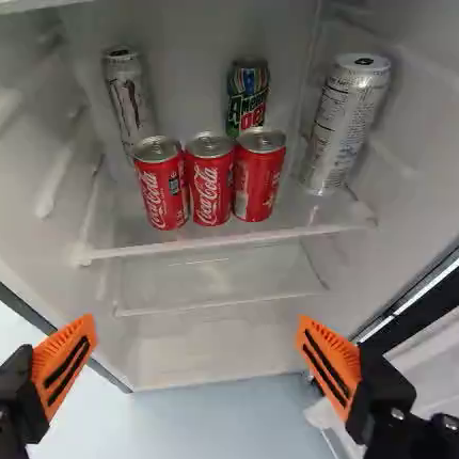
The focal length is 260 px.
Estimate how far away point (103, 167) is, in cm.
46.0
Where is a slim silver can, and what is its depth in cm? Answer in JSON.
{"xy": [127, 97], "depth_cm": 34.9}
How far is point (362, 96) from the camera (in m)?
0.26
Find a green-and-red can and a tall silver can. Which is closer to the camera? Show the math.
Green-and-red can: pixel (248, 97), depth ≈ 38.8 cm
Tall silver can: pixel (347, 122), depth ≈ 28.5 cm
Depths: 28.5 < 38.8
Answer: tall silver can
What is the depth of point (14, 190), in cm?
23.0
